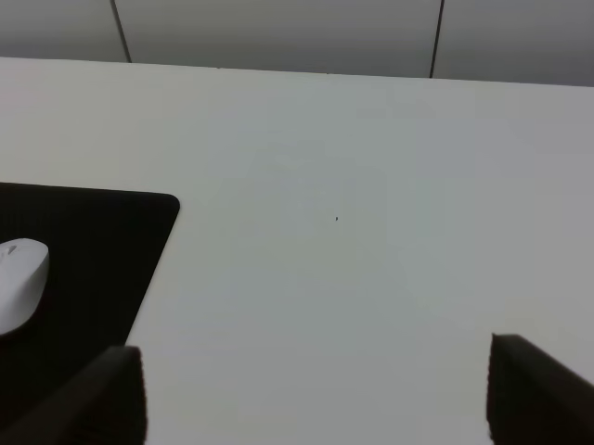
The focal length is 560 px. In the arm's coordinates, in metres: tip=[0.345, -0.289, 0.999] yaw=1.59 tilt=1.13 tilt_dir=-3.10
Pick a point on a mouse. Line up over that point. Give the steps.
Mouse: at (19, 283)
Going straight down, the gripper lands: below the picture
Error right in the picture ≈ -0.217 m
Error up in the picture ≈ 0.204 m
Picture right, in the arm's axes = (cos(yaw), sin(yaw)) = (cos(1.59), sin(1.59)) = (-0.019, 1.000)
Picture up, in the arm's axes = (-sin(yaw), cos(yaw)) = (-1.000, -0.019)
Move = error right * picture right + error up * picture up = -0.217 * (-0.019, 1.000) + 0.204 * (-1.000, -0.019) = (-0.200, -0.221) m
New position = tip + move = (0.345, -0.289) + (-0.200, -0.221) = (0.145, -0.510) m
Length of the move = sqrt((-0.200)^2 + (-0.221)^2) = 0.298 m
Lined up already (within 0.02 m)? 0.298 >= 0.02, so no
